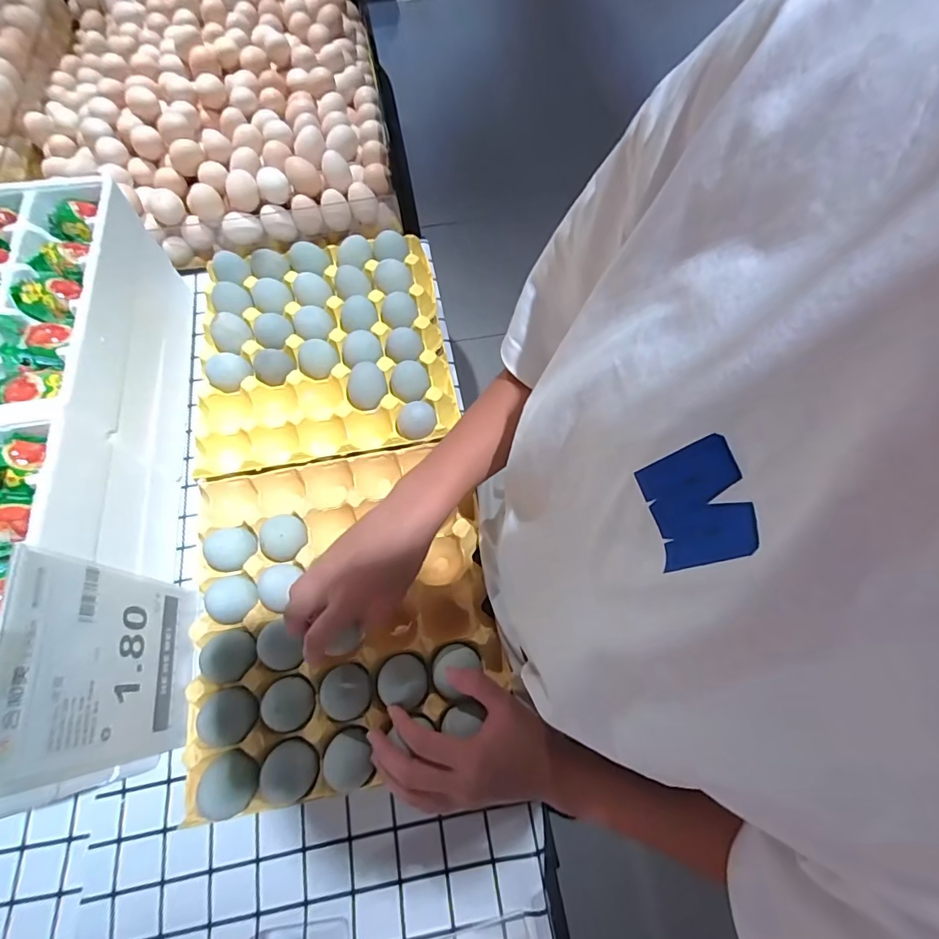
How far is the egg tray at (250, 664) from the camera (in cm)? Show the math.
Edge pixels: (344, 458), (344, 793)
Real size ≈ 31.1 cm
Size in pixels = 793 - 458 = 335 px
Focal length ≈ 460 px
Depth = focal length · real size / size in pixels = 460 · 31.1 / 335 = 42.7 cm
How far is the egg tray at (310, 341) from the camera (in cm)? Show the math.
Edge pixels: (201, 368), (452, 368)
Real size ≈ 29.1 cm
Size in pixels = 452 - 201 = 251 px
Depth = focal length · real size / size in pixels = 460 · 29.1 / 251 = 53.3 cm
